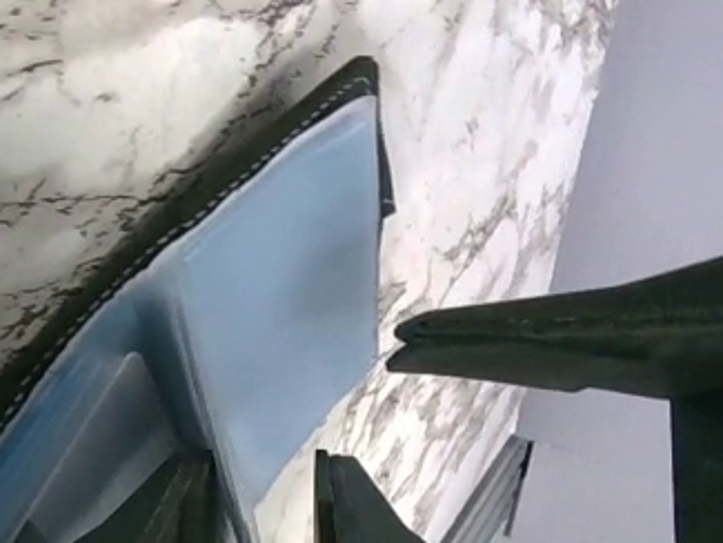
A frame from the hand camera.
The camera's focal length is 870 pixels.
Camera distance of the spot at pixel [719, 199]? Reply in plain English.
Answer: Somewhere near 57.3 cm.
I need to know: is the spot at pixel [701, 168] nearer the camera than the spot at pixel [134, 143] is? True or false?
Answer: false
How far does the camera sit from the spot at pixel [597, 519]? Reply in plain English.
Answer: Somewhere near 67.3 cm.
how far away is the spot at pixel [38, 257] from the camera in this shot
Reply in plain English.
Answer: The camera is 13.4 cm from the spot at pixel [38, 257].
